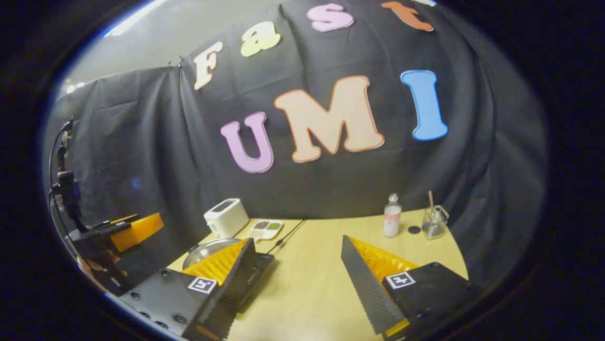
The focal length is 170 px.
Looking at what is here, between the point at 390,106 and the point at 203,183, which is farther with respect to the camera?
the point at 203,183

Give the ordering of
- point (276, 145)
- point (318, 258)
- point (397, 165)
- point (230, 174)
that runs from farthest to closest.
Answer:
point (230, 174)
point (276, 145)
point (397, 165)
point (318, 258)

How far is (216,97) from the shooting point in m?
0.701

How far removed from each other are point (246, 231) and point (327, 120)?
2.362ft

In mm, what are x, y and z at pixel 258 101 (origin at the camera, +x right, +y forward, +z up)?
(-185, 650, 333)

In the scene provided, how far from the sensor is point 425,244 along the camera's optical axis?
41.9 cm

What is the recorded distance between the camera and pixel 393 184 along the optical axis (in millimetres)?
630

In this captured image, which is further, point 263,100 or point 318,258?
point 263,100

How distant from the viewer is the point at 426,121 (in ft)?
1.657

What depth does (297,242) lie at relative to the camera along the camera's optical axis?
0.653m

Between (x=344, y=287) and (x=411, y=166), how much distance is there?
0.557m

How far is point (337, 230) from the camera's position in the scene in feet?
2.216

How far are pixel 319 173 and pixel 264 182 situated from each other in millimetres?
266

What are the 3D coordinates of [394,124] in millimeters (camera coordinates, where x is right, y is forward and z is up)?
(352, 556, 198)

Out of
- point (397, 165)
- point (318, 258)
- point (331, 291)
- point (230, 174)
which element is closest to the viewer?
point (331, 291)

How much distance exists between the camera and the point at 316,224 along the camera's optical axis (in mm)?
763

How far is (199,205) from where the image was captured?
868mm

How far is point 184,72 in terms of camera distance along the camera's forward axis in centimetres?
72.1

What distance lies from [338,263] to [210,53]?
1.289m

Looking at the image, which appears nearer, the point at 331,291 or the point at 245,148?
the point at 331,291

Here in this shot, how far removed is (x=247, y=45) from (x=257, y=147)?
0.590m

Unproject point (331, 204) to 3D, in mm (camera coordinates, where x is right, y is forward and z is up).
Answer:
(133, 740, -173)

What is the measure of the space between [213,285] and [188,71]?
1.226 m
